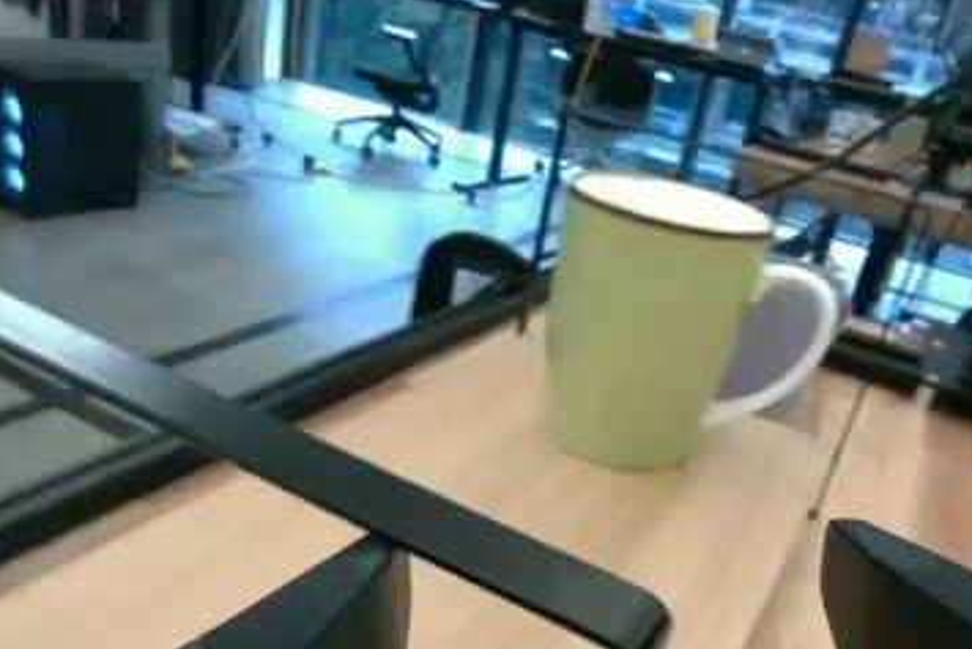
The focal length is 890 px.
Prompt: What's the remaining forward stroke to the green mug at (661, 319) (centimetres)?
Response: 26.5 centimetres

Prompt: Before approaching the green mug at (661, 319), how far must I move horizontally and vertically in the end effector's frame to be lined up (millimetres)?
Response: right: 42 millimetres, down: 36 millimetres

